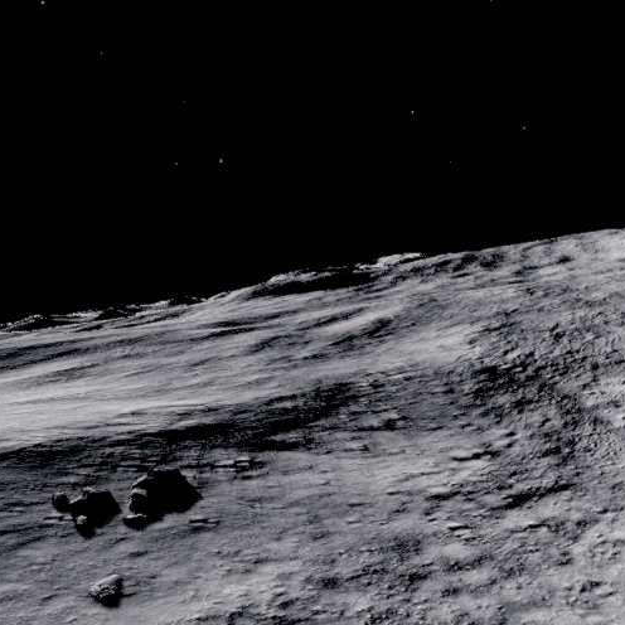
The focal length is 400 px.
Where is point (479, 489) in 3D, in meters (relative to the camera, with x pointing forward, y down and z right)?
(16.39, 7.20, 6.77)

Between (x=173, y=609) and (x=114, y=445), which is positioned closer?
(x=173, y=609)

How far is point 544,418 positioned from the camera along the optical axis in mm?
24076

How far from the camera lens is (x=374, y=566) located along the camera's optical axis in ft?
36.9

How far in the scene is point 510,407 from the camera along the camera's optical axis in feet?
86.9

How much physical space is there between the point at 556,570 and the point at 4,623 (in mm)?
13106

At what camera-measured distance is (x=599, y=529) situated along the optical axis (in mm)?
12980

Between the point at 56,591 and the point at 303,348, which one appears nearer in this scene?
the point at 56,591

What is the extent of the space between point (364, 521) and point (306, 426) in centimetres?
1156

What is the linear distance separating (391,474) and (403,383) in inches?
643

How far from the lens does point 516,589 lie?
33.4 feet

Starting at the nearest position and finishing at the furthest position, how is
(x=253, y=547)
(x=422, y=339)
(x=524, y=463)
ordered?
(x=253, y=547), (x=524, y=463), (x=422, y=339)

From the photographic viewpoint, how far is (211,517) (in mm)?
13884

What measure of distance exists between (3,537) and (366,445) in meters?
15.7

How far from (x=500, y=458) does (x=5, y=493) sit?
2072 centimetres

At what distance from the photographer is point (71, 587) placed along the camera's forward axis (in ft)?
31.9

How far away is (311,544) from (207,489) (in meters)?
5.63

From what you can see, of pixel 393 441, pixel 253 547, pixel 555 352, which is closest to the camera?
pixel 253 547

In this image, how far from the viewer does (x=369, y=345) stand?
54316 mm

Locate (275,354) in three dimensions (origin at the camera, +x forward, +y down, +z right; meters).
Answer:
(54.26, 5.77, -4.96)

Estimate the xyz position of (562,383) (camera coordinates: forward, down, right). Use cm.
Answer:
(2940, 528, 1834)

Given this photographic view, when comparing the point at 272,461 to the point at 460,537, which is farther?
the point at 272,461

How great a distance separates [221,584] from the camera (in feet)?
33.5
